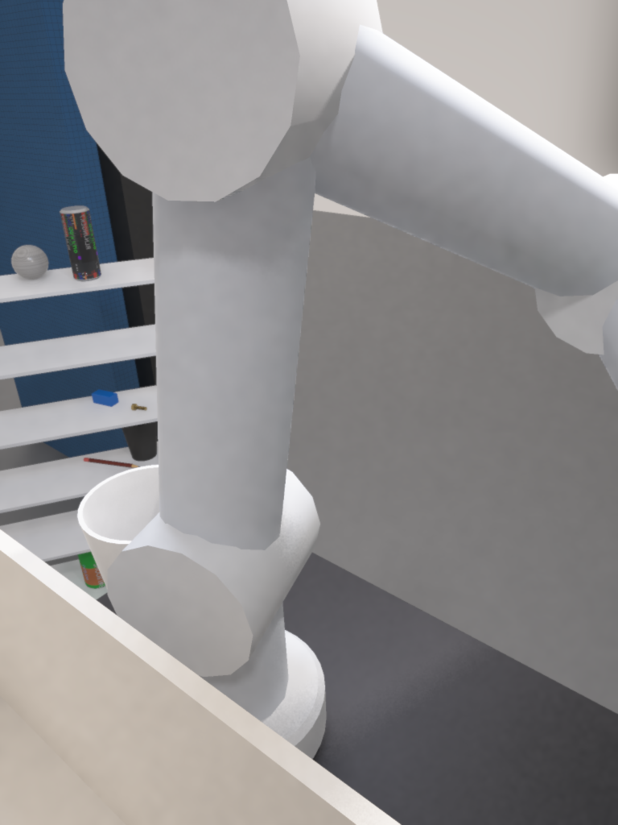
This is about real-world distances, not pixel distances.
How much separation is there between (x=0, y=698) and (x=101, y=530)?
0.412 ft

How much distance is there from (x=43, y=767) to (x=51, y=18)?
1.48 m

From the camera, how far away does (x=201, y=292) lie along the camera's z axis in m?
0.25

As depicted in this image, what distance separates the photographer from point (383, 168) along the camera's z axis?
0.820 ft

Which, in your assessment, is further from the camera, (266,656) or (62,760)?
(62,760)

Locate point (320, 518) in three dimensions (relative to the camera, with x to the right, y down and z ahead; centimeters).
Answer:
(3.2, 29.1, 181.6)

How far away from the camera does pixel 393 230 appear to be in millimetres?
4809

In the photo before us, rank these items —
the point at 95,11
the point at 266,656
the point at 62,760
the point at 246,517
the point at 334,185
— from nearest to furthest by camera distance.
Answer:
the point at 95,11 → the point at 334,185 → the point at 246,517 → the point at 266,656 → the point at 62,760

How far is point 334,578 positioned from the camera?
534 mm

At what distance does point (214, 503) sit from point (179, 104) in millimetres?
166

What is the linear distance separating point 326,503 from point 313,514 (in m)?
1.52

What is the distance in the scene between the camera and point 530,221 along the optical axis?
0.29 metres

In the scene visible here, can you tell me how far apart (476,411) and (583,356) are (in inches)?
27.18

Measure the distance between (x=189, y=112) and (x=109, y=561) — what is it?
11.75 inches

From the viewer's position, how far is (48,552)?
1.49 metres

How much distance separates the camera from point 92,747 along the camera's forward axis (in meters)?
0.35

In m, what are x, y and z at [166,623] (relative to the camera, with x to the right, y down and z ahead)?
(-0.071, 0.105, 0.329)

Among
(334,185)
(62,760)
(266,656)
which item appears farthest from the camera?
(62,760)

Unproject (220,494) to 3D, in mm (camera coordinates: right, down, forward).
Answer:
(-40, 37, 297)

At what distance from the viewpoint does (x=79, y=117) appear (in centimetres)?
148.5

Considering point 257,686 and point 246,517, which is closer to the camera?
point 246,517

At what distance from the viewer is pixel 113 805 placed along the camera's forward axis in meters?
0.36
